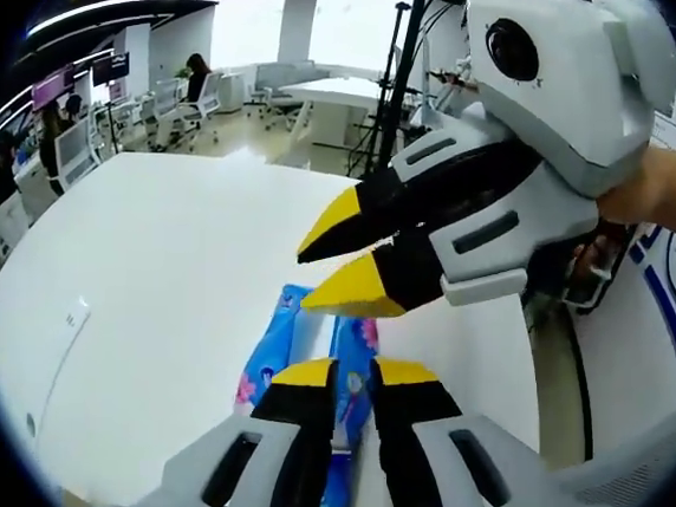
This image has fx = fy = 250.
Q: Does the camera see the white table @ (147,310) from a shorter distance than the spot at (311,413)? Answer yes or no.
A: No
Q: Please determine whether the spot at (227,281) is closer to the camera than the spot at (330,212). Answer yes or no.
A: No
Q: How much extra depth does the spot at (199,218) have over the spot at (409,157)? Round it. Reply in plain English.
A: Just about 24cm.
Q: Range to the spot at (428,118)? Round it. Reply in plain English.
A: About 51cm.
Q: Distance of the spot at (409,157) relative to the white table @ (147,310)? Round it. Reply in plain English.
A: About 31cm, straight-line.
